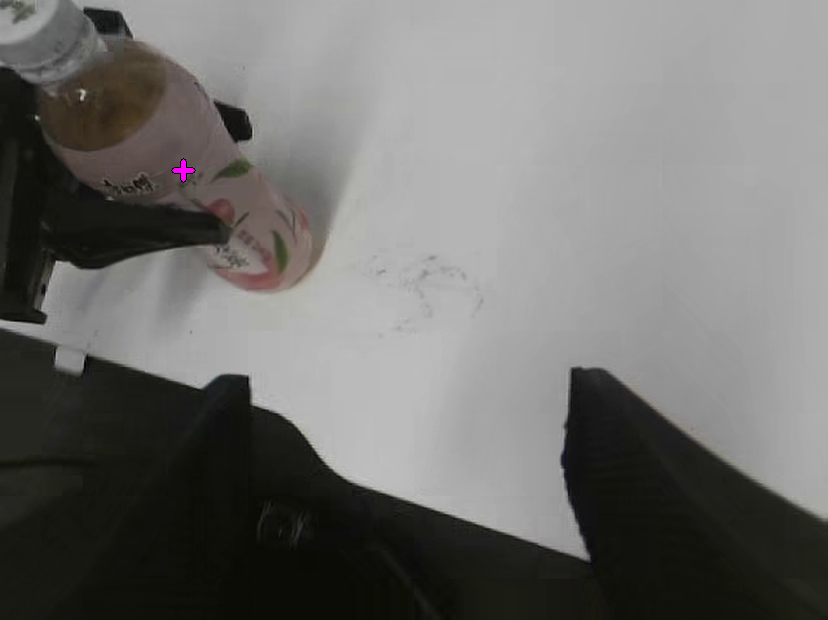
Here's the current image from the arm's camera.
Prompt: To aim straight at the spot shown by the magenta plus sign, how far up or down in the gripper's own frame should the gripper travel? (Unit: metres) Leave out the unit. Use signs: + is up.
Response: 0.007

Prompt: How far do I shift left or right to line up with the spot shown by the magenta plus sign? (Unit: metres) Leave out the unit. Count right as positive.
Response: -0.093

